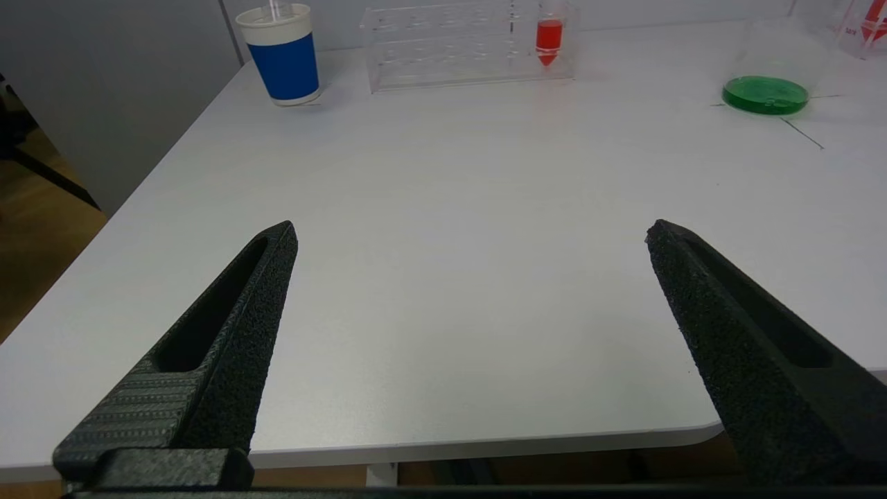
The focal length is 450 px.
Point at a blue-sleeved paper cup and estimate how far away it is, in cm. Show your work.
Location: (283, 53)
Endpoints: (256, 66), (313, 40)
Span in the image = √((313 - 256)² + (66 - 40)²) = 63 px
Actual span ≈ 7.0 cm
Depth = focal length · actual span / span in the image = 450 · 7.0 / 63 = 50.0 cm
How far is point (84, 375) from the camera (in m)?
0.256
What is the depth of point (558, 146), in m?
0.409
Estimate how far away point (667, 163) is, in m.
0.378
